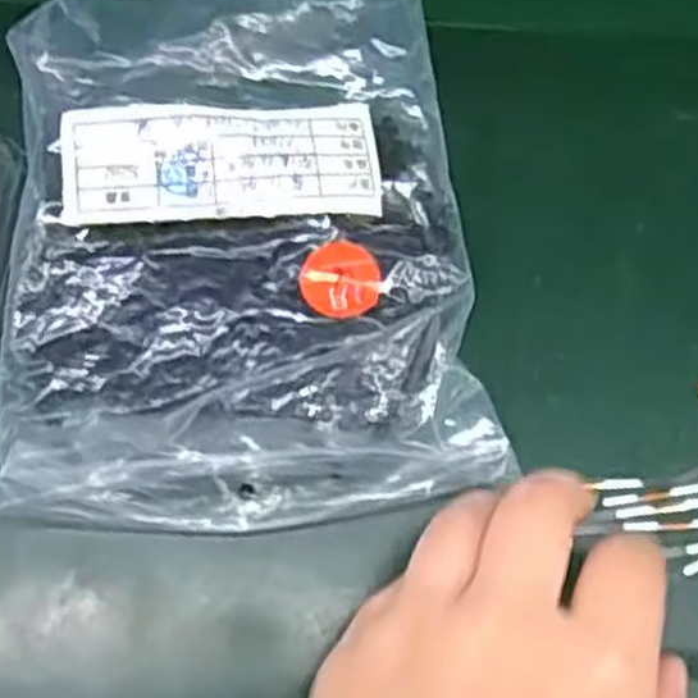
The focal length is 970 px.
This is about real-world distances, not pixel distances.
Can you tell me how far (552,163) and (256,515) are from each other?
154 millimetres

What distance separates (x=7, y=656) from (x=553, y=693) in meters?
0.15

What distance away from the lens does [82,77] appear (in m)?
0.29

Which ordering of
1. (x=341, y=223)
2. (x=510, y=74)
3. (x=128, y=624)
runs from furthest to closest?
(x=510, y=74) → (x=341, y=223) → (x=128, y=624)

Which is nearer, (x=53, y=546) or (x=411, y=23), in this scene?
(x=53, y=546)

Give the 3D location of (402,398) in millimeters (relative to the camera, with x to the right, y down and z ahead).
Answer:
(15, 14, 277)

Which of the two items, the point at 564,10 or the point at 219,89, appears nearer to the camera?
the point at 219,89

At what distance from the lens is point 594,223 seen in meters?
0.33

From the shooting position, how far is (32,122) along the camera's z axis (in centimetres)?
30.1

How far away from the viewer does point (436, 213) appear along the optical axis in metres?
0.31

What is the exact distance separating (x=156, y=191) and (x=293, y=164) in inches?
1.69

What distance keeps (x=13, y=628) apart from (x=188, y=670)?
51 mm

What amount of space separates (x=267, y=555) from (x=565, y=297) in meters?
0.13

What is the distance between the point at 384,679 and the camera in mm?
204

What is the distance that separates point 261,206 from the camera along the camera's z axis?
29.4cm

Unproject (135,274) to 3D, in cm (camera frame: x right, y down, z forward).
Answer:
(-6.5, -2.3, 28.9)

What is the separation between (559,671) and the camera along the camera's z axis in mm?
197

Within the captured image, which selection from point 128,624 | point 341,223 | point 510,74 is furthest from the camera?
point 510,74

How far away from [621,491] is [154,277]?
153 mm

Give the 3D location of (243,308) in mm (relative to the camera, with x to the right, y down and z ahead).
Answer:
(-32, -12, 287)

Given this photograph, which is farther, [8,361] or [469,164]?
[469,164]

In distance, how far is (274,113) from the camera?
30.4 centimetres

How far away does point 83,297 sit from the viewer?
28.6cm
